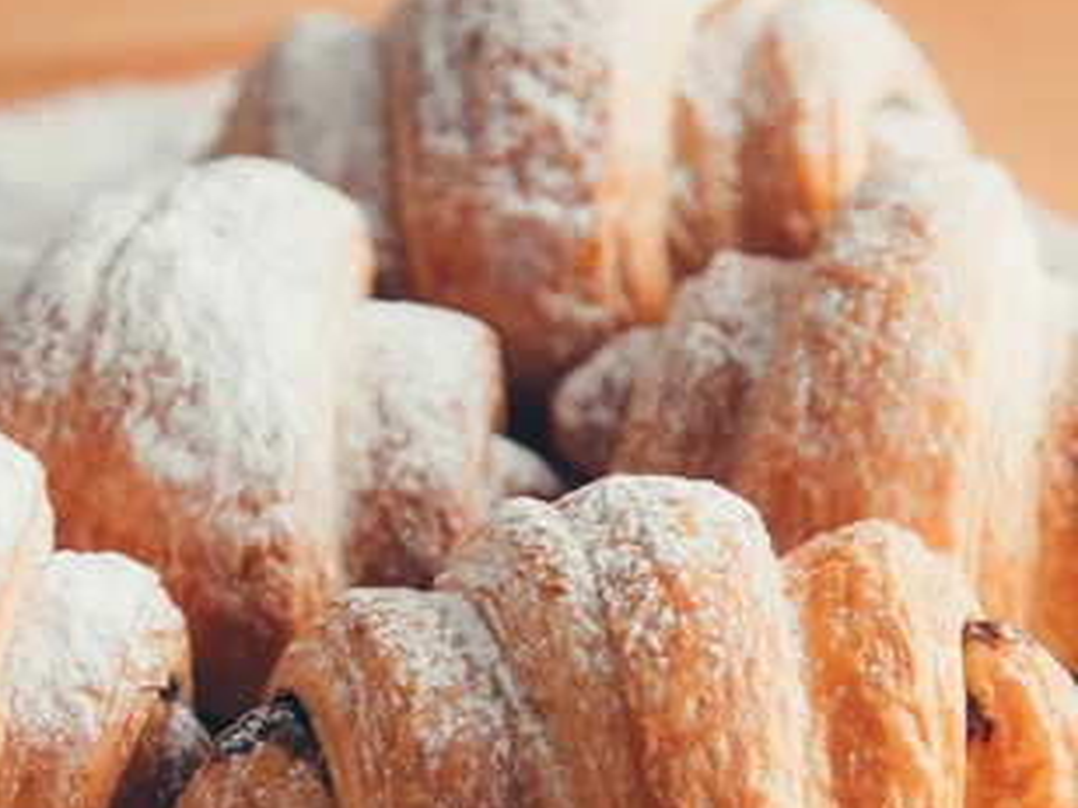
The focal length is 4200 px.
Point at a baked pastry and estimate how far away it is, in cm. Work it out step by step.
Position in the image: (593, 120)
Endpoints: (222, 148), (936, 85)
Size in pixels = √((936 − 222)² + (148 − 85)²) = 717 px
Actual size ≈ 10.5 cm
Distance from the camera = focal length × actual size ÷ size in pixels = 4200 × 10.5 ÷ 717 = 61.5 cm
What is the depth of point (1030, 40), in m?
0.80
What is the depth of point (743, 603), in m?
0.51
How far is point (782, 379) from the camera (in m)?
0.56
